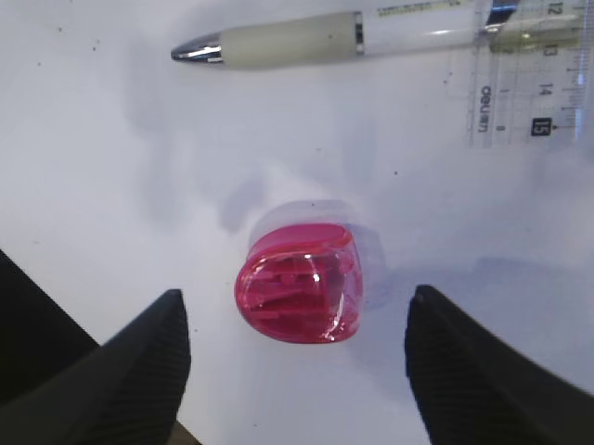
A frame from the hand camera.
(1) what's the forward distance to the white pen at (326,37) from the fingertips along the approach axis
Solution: The forward distance from the fingertips along the gripper's axis to the white pen at (326,37) is 1.4 in.
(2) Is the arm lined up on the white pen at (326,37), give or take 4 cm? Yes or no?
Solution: no
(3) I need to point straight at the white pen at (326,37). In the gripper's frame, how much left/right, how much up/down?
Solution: The in-plane displacement from the gripper axis to the white pen at (326,37) amounts to 0.4 in to the right and 2.5 in up.
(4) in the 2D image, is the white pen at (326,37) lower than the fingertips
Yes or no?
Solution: No.
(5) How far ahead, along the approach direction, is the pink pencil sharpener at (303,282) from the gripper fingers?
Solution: The pink pencil sharpener at (303,282) lies ahead of the gripper tips, along the gripper axis, by 0.8 in.
